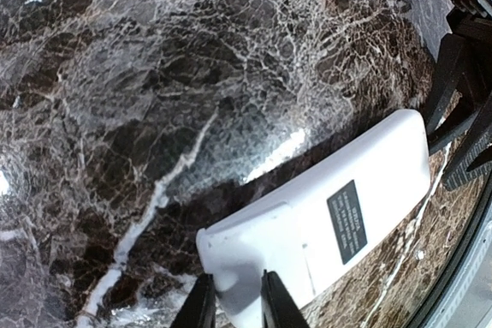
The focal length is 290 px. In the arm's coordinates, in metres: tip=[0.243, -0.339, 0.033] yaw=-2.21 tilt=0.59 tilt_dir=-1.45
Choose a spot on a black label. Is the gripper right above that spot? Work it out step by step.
Black label: at (345, 211)
Where the gripper would land: (239, 284)
Offset right in the picture ≈ 0.049 m
Offset up in the picture ≈ 0.019 m
Picture right, in the arm's axes = (cos(yaw), sin(yaw)) = (cos(-2.21), sin(-2.21)) = (-0.597, -0.803)
Picture up, in the arm's axes = (-sin(yaw), cos(yaw)) = (0.803, -0.597)
Move = offset right × picture right + offset up × picture up = 0.049 × (-0.597, -0.803) + 0.019 × (0.803, -0.597) = (-0.014, -0.051) m
Goal = tip + move = (0.243, -0.339) + (-0.014, -0.051) = (0.229, -0.390) m
Distance to move = √((-0.014)² + (-0.051)²) = 0.053 m
Lined up (within 0.02 m)? 0.053 ≥ 0.02, so no
